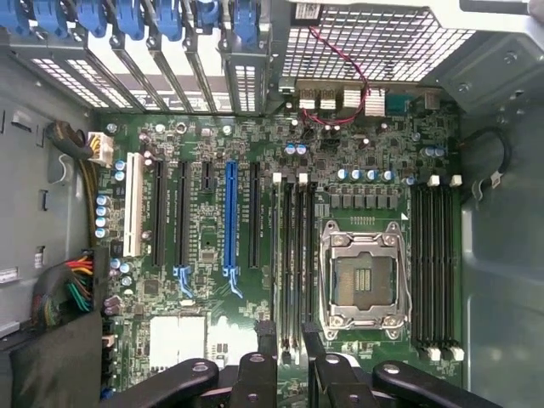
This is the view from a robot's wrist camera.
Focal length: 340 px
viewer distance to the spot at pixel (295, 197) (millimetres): 295
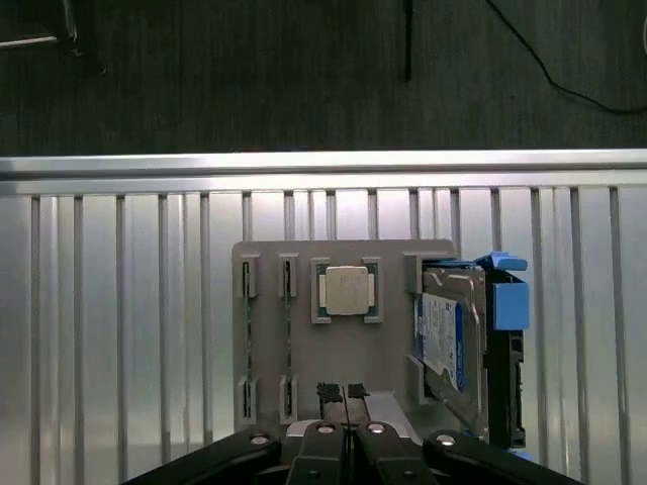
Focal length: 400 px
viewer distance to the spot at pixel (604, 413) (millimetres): 382
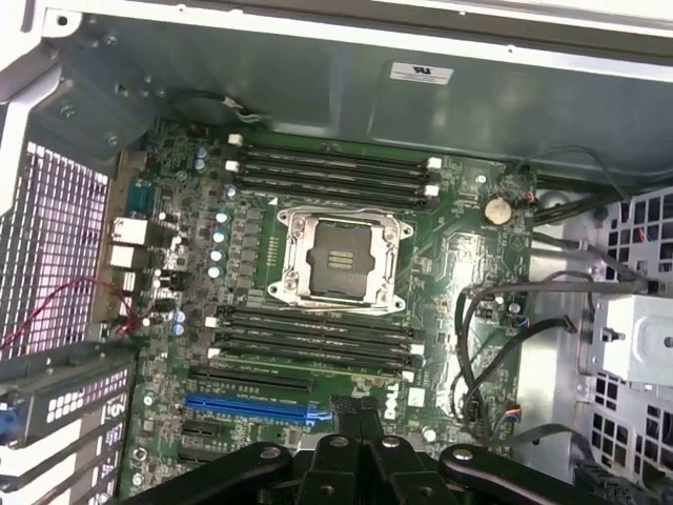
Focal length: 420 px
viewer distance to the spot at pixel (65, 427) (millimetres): 234
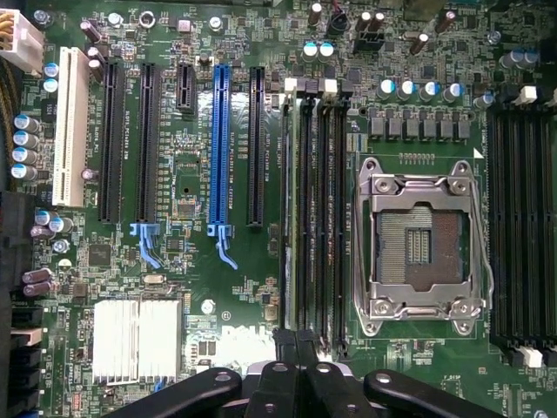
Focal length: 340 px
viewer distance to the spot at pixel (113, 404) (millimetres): 190
